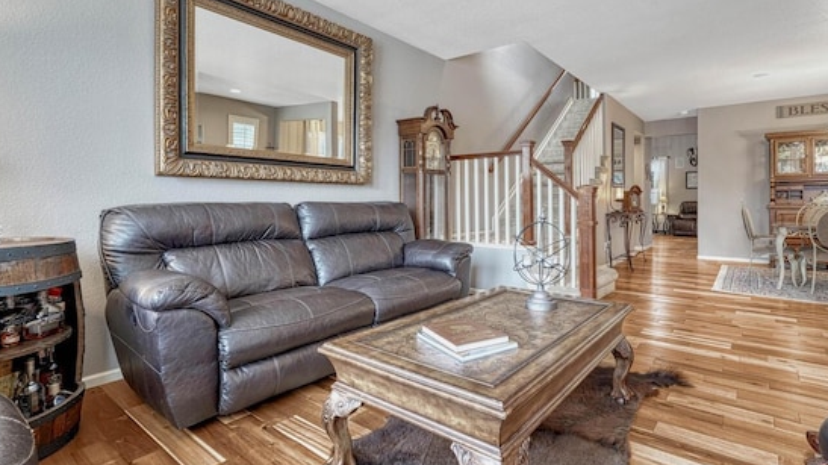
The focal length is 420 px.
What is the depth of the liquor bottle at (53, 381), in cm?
169.3
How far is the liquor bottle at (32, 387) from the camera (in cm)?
161.7
